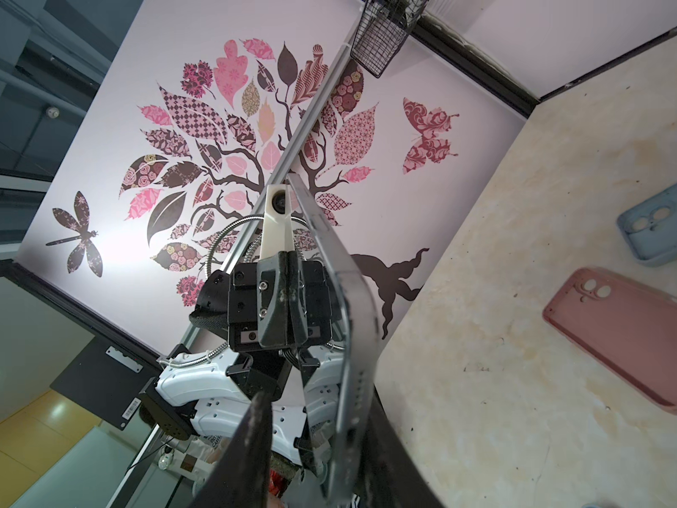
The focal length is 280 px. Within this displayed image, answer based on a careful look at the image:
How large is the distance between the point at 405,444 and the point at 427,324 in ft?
0.681

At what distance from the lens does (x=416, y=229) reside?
763 millimetres

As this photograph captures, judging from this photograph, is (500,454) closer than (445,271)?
Yes

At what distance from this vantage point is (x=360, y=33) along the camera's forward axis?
65.8 cm

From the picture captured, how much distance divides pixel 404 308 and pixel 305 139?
19.09 inches

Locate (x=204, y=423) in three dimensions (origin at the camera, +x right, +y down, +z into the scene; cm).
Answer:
(-21.8, 25.6, 45.1)

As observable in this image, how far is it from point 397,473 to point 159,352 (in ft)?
2.808

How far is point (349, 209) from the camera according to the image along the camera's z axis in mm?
741

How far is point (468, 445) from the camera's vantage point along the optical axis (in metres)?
0.383

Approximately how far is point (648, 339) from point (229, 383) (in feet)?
1.422

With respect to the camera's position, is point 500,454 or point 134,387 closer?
point 500,454

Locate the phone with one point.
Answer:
(356, 352)

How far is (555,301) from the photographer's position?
37.7 centimetres

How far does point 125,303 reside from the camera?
0.707 meters

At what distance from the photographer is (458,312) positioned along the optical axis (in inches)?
21.23

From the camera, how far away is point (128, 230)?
2.253 ft

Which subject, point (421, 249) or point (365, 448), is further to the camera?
point (421, 249)

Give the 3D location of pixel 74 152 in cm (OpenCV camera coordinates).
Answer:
(-67.3, -24.3, 65.1)

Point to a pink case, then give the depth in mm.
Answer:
(642,339), 287 mm
